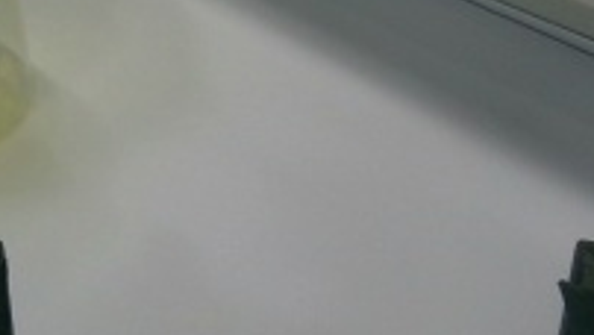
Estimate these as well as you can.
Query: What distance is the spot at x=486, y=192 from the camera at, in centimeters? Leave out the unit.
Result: 17.9
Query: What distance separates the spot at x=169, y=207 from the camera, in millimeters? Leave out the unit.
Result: 183
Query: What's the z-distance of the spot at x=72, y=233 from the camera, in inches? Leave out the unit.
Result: 7.0
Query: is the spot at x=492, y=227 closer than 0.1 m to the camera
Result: No
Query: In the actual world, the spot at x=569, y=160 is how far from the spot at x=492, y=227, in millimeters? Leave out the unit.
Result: 32
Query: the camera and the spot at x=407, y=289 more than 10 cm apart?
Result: Yes
